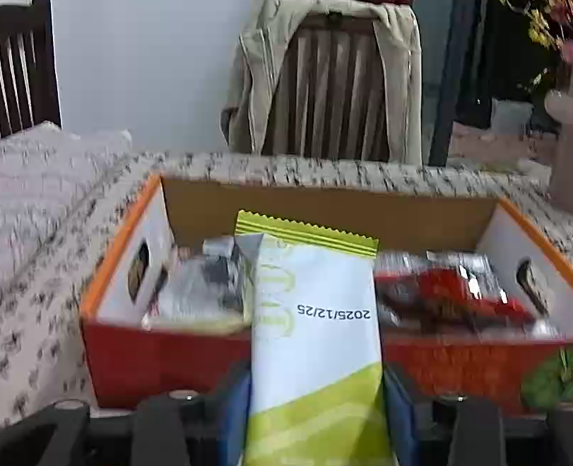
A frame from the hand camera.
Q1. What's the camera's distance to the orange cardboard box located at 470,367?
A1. 0.280 m

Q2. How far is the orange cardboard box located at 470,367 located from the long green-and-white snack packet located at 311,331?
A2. 0.167 m

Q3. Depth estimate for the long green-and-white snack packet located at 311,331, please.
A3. 0.153 m

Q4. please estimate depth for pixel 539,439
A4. 0.090 m

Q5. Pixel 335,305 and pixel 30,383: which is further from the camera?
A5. Pixel 30,383

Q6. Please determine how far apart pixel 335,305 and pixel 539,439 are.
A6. 0.082 m

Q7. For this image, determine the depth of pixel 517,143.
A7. 3.452 m

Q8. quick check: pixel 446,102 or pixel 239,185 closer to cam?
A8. Pixel 239,185

